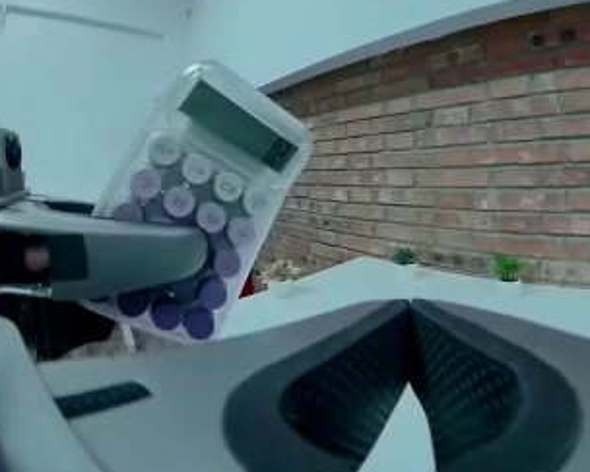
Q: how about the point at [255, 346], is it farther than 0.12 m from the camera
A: nope
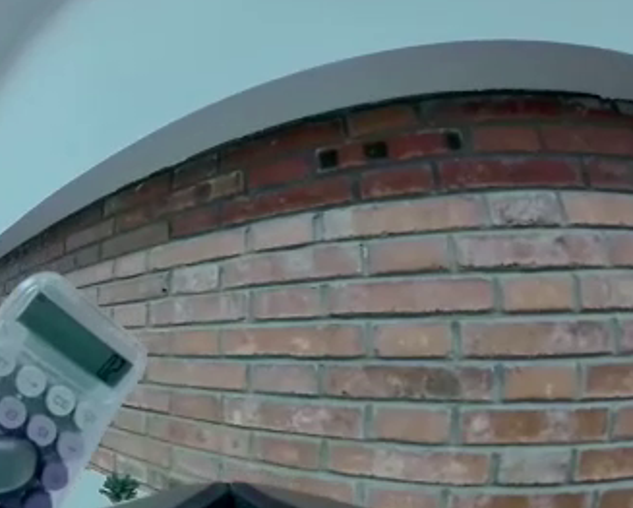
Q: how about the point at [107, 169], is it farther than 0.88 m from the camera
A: nope
